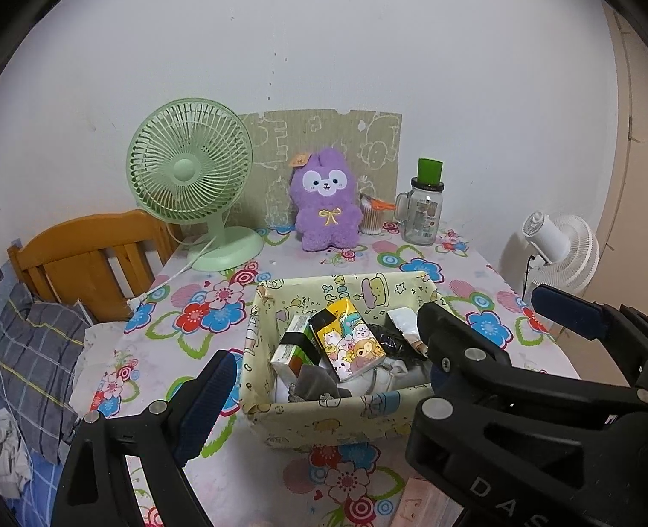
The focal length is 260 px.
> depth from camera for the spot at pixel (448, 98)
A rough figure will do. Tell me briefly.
Maybe 50 cm.
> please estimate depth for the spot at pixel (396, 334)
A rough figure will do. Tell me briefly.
It's 26 cm away.
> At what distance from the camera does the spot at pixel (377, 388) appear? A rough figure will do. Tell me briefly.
Maybe 23 cm.
